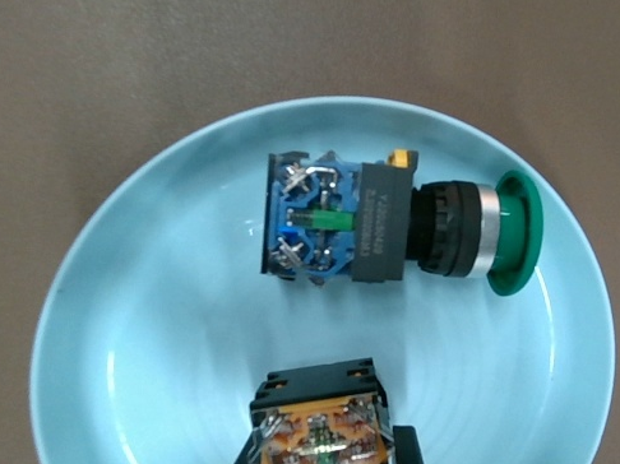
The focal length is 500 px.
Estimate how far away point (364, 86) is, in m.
0.159
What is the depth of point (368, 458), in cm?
12.3
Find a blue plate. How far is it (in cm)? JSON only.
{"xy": [163, 326], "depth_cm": 16.0}
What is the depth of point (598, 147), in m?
0.175
